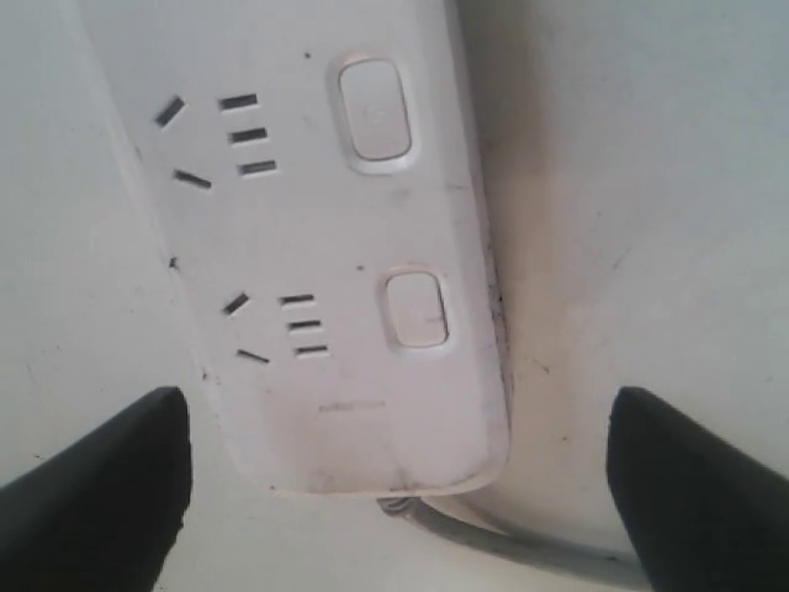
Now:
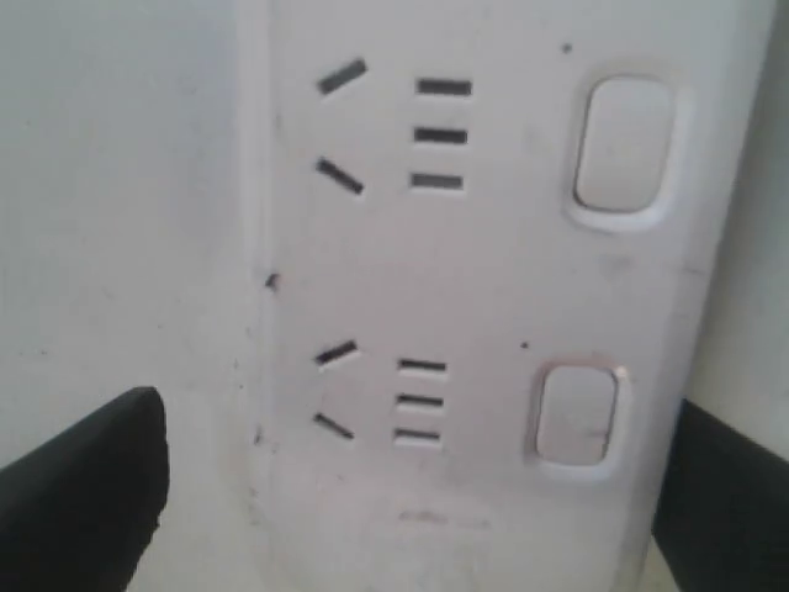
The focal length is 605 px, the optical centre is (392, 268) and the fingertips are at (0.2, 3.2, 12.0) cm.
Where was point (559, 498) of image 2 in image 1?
[423, 371]
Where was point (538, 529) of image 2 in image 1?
[416, 397]
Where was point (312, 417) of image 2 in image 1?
[235, 353]
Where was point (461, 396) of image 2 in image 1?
[332, 315]
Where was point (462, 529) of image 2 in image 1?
[366, 410]
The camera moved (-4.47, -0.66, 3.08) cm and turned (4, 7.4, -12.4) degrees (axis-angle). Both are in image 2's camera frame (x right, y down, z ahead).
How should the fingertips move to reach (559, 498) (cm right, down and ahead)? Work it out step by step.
Same point in image 1: (423, 371)
Lens distortion: small
Corrected for the turn = (423, 371) rotated by (-4, -7.4, 12.4) degrees = (317, 411)
Disparity in x = 317 - 559 = -242 px
Pixels from centre = 317 - 392 = -75 px
Depth = (focal length · move right - pixels from centre · move ahead) / disparity = (605 · (-4.47) - (-75) · 3.08) / (-242) = (-2704.35 - (-231)) / (-242) = -2473.35 / (-242) = 10.2 cm
Right of the camera = (x - centre x) · depth / focal length = (559 - 392) · 10.2 / 605 = 2.8 cm
Down from the camera = (y - centre y) · depth / focal length = (498 - 268) · 10.2 / 605 = 3.9 cm
From the fingertips = (right, down, depth) - fingertips = (2.8, 3.9, 10.2) - (0.2, 3.2, 12.0) = (2.6, 0.7, -1.8) cm
If I closed now, would that point be between the fingertips? maybe
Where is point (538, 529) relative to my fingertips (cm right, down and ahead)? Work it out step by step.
Same point in image 1: (416, 397)
Lens distortion: small
Corrected for the turn = (416, 397) rotated by (-4, -7.4, 12.4) degrees = (304, 436)
Disparity in x = 304 - 538 = -234 px
Pixels from centre = 304 - 392 = -88 px
Depth = (focal length · move right - pixels from centre · move ahead) / disparity = (605 · (-4.47) - (-88) · 3.08) / (-234) = (-2704.35 - (-271.04)) / (-234) = -2433.31 / (-234) = 10.4 cm
Right of the camera = (x - centre x) · depth / focal length = (538 - 392) · 10.4 / 605 = 2.5 cm
Down from the camera = (y - centre y) · depth / focal length = (529 - 268) · 10.4 / 605 = 4.5 cm
From the fingertips = (right, down, depth) - fingertips = (2.5, 4.5, 10.4) - (0.2, 3.2, 12.0) = (2.3, 1.3, -1.6) cm
If I closed now, would that point be between the fingertips? maybe
